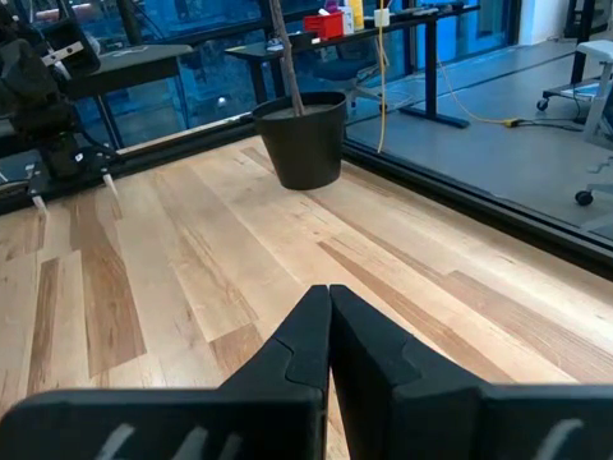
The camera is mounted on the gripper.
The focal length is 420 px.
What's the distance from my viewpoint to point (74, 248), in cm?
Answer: 50.2
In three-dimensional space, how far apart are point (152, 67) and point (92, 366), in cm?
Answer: 93.0
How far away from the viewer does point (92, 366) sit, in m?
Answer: 0.318
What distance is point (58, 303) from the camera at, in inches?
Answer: 15.8
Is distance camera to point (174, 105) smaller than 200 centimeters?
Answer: No.
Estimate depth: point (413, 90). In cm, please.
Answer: 423.4
